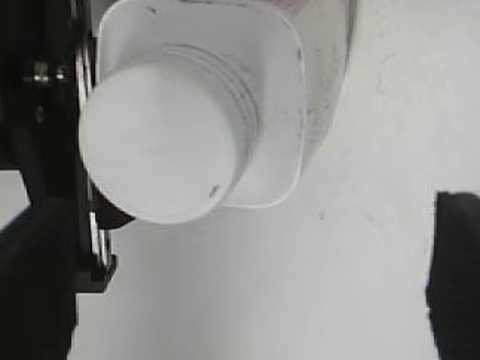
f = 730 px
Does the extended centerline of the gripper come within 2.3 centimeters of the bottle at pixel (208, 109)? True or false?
True
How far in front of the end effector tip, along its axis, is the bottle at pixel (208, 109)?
0.045 meters
